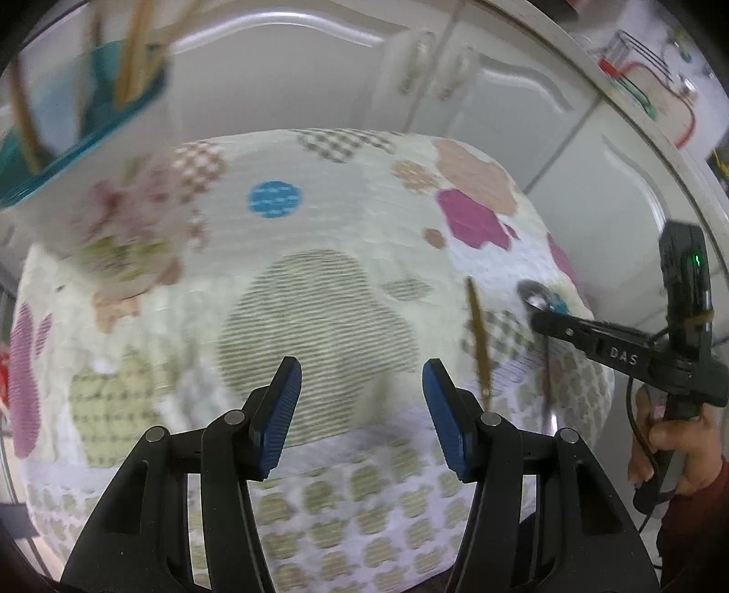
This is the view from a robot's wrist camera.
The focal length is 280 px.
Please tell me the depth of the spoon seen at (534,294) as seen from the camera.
22.6 centimeters

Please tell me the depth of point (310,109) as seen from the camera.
32.0 centimeters

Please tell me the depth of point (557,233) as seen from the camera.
59.6 centimeters

